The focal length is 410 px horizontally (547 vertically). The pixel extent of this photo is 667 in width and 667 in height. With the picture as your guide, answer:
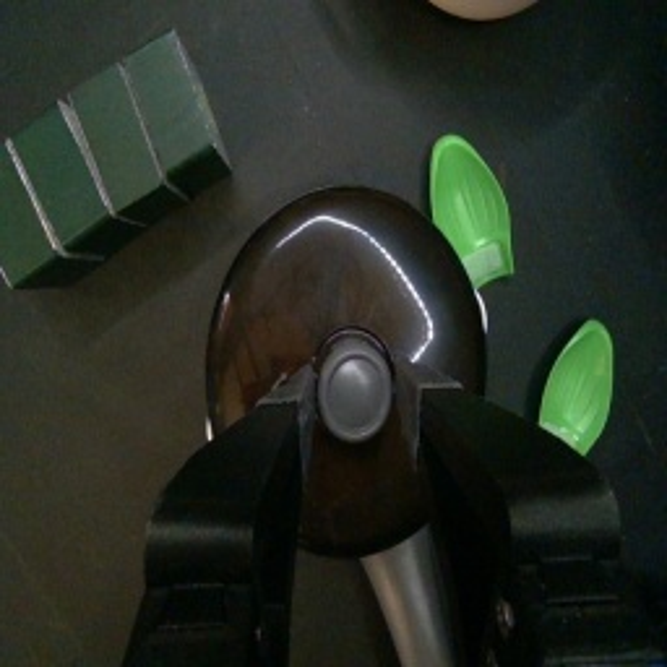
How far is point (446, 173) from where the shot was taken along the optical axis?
21.6cm

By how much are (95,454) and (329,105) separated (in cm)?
19.0

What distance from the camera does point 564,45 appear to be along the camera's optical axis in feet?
0.730

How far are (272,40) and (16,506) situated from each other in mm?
233

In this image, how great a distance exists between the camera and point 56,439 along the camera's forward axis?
0.718ft

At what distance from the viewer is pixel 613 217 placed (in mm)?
227

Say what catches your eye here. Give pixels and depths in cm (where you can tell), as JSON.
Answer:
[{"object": "bench", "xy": [105, 470], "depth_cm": 22.1}, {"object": "knob", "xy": [353, 386]}]

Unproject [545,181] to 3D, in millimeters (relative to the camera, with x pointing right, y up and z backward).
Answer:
(116, 62, -224)

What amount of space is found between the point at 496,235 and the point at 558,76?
7.5cm

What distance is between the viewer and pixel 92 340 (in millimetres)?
218

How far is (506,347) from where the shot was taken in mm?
227

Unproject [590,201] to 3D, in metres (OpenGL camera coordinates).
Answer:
(0.142, 0.054, -0.226)

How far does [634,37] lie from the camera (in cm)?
22.4

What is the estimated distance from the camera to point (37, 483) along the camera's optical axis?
219 mm

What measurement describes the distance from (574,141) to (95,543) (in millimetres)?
312
